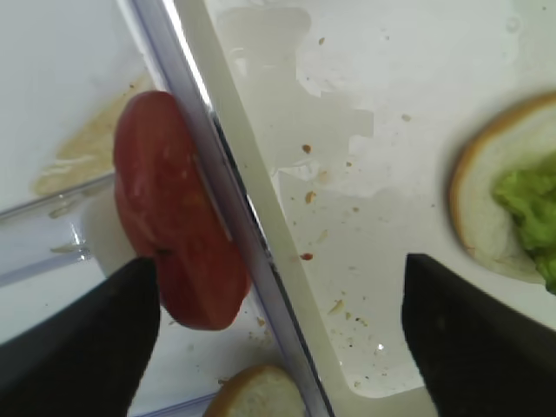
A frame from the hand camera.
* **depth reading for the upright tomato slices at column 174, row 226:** 140 mm.
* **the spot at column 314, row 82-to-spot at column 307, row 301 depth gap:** 34 mm.
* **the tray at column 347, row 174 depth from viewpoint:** 195 mm.
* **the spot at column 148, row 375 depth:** 232 mm.
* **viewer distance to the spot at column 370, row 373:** 234 mm.
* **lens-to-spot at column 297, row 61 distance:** 179 mm.
